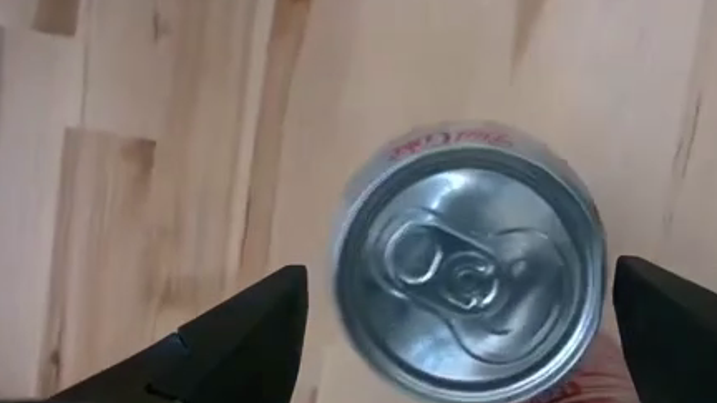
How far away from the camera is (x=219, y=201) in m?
0.242

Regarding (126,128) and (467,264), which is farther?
(126,128)

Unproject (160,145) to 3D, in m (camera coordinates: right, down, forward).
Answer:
(-0.087, -0.025, 0.244)

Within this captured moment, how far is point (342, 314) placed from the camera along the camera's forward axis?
0.378ft

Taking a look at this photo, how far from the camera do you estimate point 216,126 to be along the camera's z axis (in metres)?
0.240

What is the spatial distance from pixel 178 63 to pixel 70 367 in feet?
0.486

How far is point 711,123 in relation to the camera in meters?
0.211

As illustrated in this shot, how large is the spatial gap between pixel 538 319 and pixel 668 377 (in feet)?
0.096

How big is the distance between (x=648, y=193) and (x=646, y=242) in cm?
2.1

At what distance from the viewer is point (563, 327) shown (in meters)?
0.108

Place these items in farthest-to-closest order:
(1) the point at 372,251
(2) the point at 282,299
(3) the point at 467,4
(3) the point at 467,4
(1) the point at 372,251
(2) the point at 282,299

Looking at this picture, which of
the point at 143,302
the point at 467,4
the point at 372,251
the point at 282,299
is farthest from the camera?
the point at 143,302

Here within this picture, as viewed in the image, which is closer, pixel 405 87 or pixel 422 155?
pixel 422 155

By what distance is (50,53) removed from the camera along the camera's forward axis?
0.248 metres

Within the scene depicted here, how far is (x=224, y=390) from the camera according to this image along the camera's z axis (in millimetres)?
72

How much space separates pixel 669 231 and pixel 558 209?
142 millimetres

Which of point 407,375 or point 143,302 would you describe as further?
point 143,302

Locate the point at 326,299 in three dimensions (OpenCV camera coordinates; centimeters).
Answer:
(-1.4, 4.3, 23.9)

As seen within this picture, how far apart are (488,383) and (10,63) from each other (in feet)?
0.823

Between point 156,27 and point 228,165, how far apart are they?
0.068m

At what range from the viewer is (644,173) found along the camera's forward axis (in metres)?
0.216

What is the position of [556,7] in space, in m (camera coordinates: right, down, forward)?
(0.082, -0.081, 0.216)

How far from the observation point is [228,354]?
72 mm
